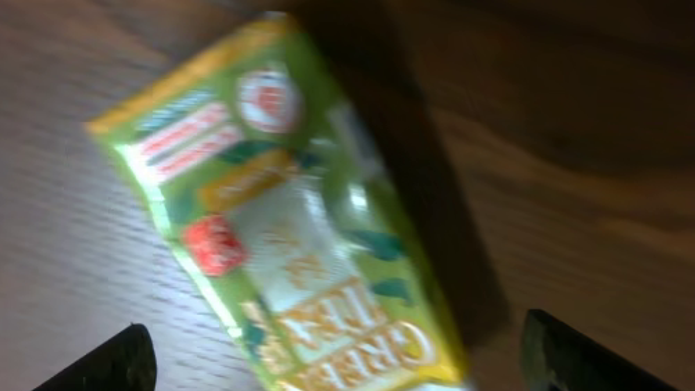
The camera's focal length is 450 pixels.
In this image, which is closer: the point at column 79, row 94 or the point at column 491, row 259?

point at column 79, row 94

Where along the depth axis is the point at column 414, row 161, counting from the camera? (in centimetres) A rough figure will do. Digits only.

15

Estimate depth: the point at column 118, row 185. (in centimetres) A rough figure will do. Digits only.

15

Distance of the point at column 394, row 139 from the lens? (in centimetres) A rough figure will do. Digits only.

14

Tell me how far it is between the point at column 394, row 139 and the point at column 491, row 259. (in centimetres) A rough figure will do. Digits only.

6

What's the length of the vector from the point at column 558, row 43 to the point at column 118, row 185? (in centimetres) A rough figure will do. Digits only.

15

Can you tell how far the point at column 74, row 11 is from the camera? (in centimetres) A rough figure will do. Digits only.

13

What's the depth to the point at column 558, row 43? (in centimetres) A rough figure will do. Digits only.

13

